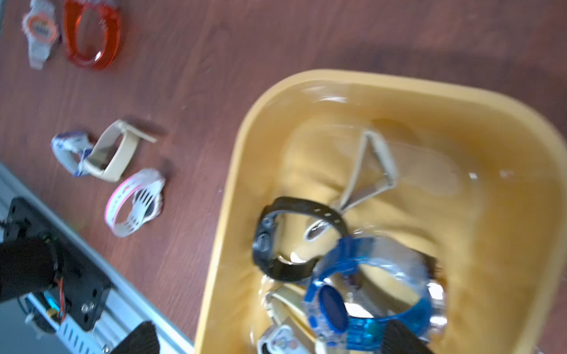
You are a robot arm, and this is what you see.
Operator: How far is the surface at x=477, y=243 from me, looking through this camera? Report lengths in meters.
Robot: 0.177 meters
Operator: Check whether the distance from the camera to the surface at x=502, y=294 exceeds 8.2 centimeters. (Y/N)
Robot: Y
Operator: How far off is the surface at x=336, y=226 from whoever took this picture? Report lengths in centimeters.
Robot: 18.5 centimeters
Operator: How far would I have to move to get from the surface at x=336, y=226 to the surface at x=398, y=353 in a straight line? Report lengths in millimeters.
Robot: 103 millimeters
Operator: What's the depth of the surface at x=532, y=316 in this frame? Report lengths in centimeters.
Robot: 12.2 centimeters
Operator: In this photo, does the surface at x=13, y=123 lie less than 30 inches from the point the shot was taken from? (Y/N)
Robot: Y
